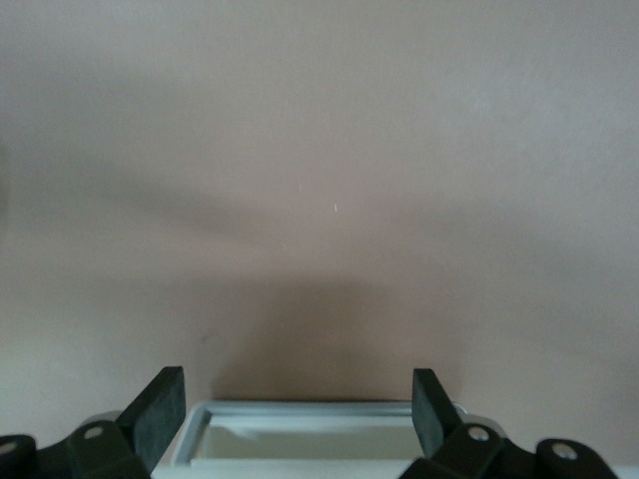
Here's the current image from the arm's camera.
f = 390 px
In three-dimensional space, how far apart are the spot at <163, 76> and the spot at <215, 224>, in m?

Roughly 0.127m

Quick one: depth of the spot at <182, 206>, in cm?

Roughly 34.2cm

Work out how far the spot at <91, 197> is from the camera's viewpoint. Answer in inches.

Roughly 13.4in

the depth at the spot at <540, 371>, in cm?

Roughly 39.8cm

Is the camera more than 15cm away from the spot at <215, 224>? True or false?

True

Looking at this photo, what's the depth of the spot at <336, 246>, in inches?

Roughly 13.9in

